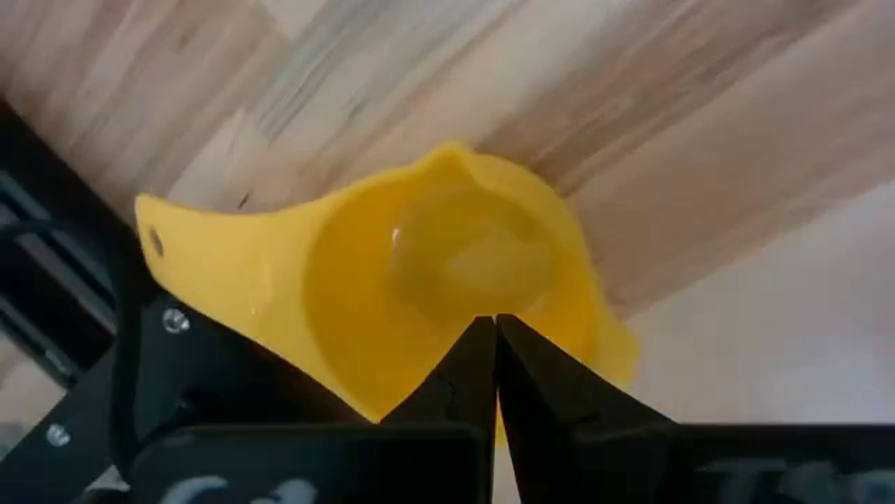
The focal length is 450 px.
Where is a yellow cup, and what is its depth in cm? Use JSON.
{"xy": [353, 279], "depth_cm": 13.7}
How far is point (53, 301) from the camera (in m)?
0.19
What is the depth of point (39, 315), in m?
0.19
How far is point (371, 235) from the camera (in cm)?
13.7
